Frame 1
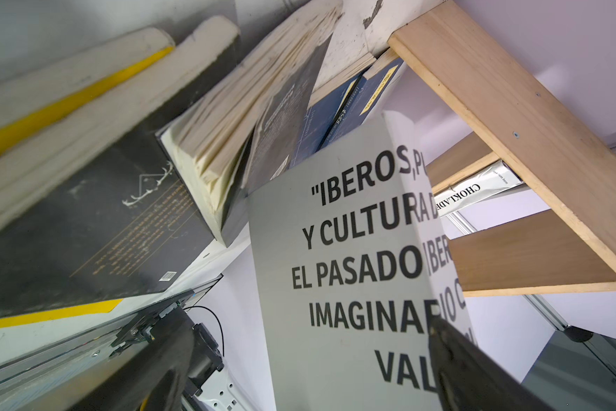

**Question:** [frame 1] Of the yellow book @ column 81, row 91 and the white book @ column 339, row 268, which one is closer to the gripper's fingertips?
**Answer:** white book

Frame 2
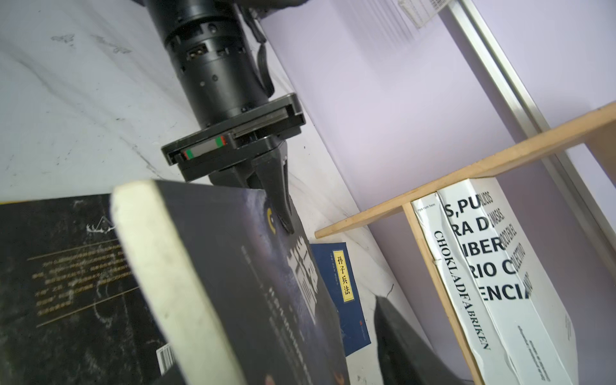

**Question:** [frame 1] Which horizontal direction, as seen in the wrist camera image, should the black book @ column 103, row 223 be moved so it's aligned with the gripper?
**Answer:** right

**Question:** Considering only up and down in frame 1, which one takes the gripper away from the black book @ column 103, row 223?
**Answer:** down

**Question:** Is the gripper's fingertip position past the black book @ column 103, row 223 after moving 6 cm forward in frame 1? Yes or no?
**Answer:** yes

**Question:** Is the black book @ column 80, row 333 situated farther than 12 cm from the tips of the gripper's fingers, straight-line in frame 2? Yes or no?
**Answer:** yes

